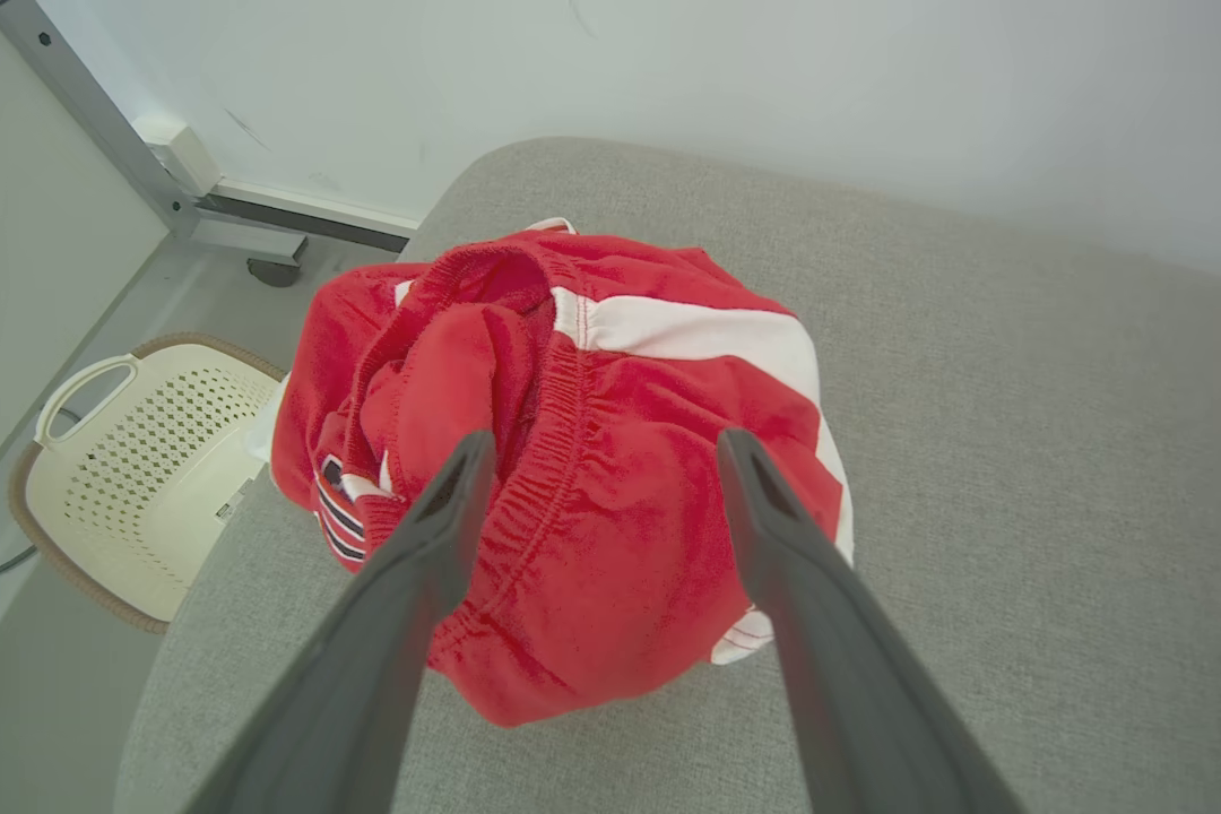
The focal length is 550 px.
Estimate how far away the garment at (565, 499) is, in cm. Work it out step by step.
Real size ≈ 17.9 cm
Endpoints: (499, 240), (616, 698)
Size in pixels = √((616 − 499)² + (698 − 240)²) = 473 px
Depth = focal length × real size ÷ size in pixels = 550 × 17.9 ÷ 473 = 20.8 cm
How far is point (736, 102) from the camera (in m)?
0.485
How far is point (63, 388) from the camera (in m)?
0.556
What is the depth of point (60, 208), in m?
0.621
